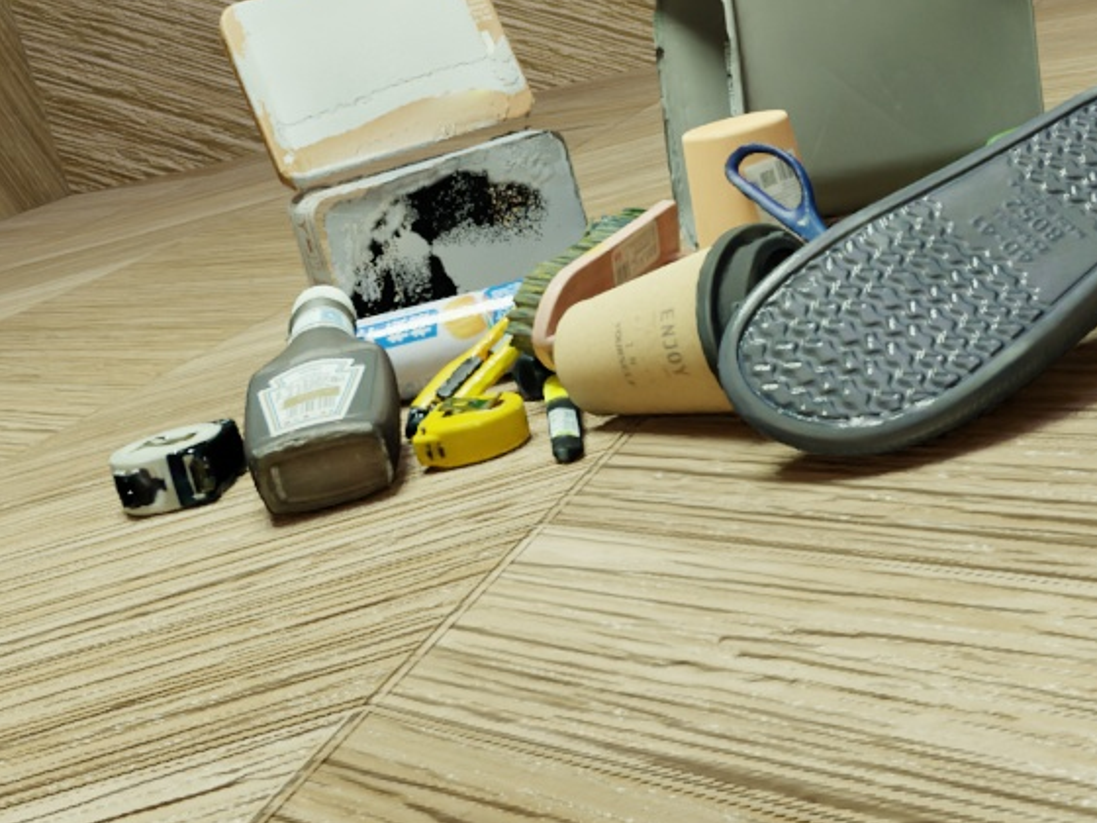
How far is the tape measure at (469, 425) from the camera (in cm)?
92.1
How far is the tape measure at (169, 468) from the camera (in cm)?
98.0
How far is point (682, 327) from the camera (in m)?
0.825
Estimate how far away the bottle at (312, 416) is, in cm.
95.8
